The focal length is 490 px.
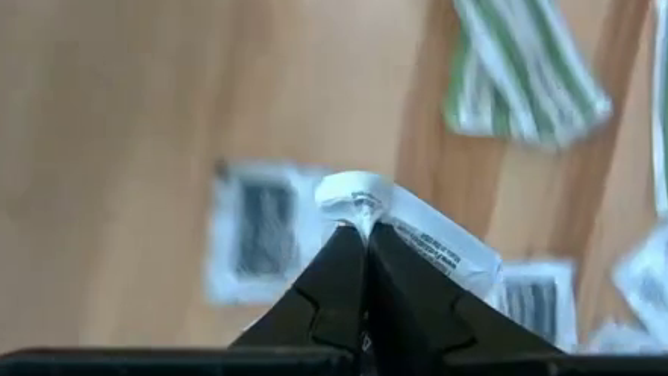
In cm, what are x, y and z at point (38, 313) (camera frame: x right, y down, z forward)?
(-10.8, 4.6, 17.7)

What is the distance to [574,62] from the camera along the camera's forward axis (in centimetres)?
19.1

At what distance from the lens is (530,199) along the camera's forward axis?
195mm

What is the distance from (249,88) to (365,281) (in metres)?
0.12

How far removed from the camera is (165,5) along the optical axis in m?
0.17

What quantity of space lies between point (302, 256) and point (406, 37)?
0.09 meters

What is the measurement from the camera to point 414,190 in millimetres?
189

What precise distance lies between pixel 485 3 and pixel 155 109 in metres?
0.13

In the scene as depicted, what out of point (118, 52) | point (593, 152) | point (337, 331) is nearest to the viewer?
point (337, 331)

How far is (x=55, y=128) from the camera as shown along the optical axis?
173 millimetres

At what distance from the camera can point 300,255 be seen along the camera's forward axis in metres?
0.18

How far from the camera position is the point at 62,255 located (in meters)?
0.18

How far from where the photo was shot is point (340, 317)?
6.7cm

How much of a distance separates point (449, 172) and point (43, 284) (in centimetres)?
15.7

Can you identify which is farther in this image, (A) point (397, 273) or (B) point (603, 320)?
(B) point (603, 320)

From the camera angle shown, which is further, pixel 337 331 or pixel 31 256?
pixel 31 256

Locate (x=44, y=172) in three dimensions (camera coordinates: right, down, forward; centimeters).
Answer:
(-10.4, -0.6, 17.4)

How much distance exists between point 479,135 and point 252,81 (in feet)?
0.29

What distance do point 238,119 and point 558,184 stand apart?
0.417 ft

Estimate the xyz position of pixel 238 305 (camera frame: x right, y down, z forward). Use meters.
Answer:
(-0.036, 0.044, 0.185)

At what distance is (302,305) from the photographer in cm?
7.0

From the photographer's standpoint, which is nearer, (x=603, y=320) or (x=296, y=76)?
(x=296, y=76)

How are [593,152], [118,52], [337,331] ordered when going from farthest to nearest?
[593,152], [118,52], [337,331]
